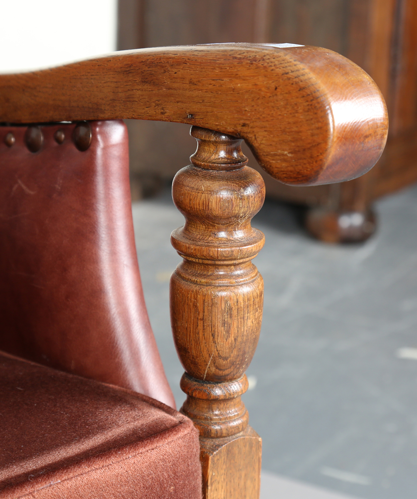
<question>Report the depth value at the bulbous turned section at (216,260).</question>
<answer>63.4 cm</answer>
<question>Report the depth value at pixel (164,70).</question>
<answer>62.4 cm</answer>
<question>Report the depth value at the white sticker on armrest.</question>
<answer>59.8 cm</answer>
